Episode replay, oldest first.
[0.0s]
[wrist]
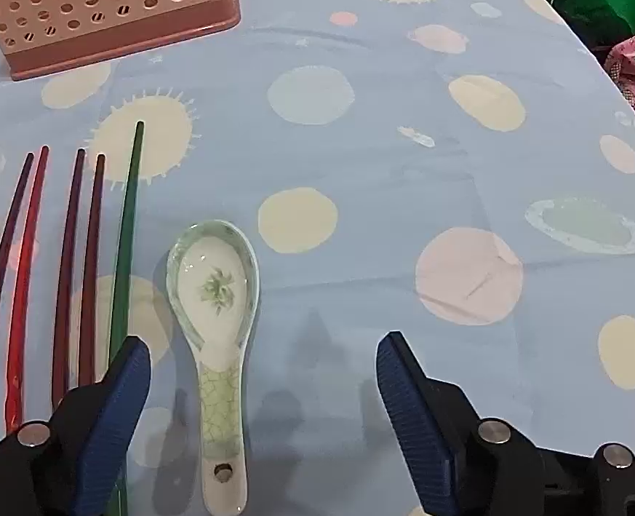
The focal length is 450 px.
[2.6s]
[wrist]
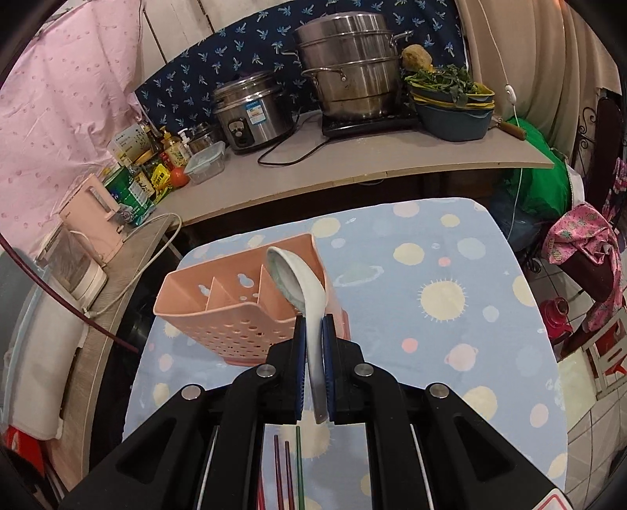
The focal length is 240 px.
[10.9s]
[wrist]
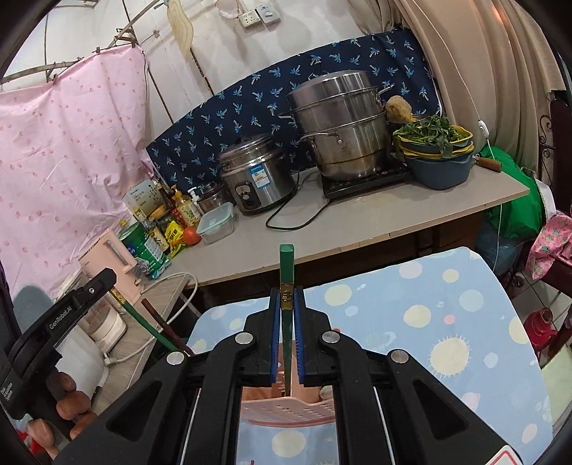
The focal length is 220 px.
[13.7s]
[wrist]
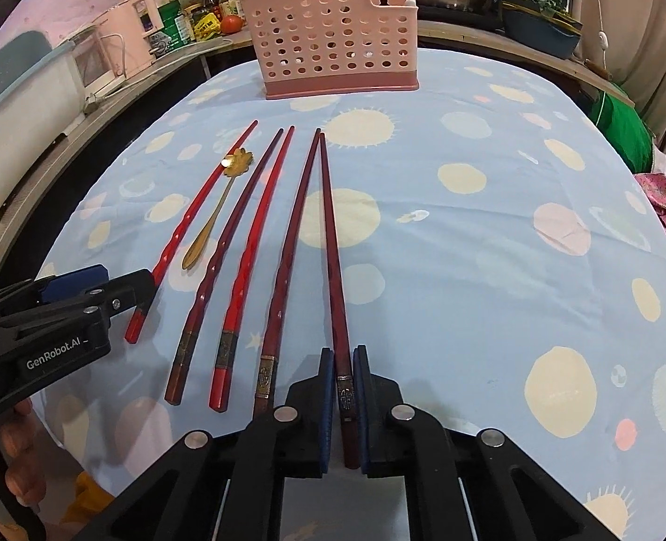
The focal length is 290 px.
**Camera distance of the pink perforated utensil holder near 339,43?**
Maybe 23.9 centimetres.

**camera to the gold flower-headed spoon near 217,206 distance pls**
The gold flower-headed spoon near 217,206 sits about 20.0 centimetres away.

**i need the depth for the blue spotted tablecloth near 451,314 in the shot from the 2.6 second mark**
Around 26.8 centimetres.

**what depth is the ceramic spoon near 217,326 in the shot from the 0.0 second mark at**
Depth: 17.3 centimetres.

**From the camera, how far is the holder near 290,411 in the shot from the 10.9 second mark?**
18.9 centimetres or so.

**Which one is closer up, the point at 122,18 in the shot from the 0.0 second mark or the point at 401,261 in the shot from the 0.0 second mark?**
It's the point at 401,261 in the shot from the 0.0 second mark.

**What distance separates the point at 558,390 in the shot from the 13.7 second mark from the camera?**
That's 9.9 centimetres.

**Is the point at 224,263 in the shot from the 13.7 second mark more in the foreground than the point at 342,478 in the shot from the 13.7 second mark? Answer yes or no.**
no

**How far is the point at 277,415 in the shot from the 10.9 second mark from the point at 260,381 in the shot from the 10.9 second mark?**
approx 20.6 centimetres

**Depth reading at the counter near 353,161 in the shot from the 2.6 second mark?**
Around 52.5 centimetres.

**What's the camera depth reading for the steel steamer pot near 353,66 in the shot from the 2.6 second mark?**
The camera is 44.9 centimetres from the steel steamer pot near 353,66 in the shot from the 2.6 second mark.

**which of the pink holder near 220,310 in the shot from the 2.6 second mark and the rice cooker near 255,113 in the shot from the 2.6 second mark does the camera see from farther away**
That would be the rice cooker.

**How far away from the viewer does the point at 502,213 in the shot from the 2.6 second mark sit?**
The depth is 66.7 centimetres.

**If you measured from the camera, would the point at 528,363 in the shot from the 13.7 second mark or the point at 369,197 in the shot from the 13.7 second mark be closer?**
The point at 528,363 in the shot from the 13.7 second mark is in front.

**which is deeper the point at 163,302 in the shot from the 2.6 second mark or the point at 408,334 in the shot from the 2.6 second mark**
I think the point at 408,334 in the shot from the 2.6 second mark.

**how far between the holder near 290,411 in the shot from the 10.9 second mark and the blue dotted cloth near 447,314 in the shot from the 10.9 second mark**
Just about 27.5 centimetres.

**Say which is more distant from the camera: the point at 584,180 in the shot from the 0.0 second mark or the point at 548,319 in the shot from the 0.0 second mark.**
The point at 584,180 in the shot from the 0.0 second mark, it's more distant.

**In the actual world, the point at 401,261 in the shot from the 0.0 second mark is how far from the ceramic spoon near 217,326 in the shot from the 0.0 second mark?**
Around 8.0 centimetres, point to point.

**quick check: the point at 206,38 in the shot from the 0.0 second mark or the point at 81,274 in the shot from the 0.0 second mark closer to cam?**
The point at 81,274 in the shot from the 0.0 second mark is closest.

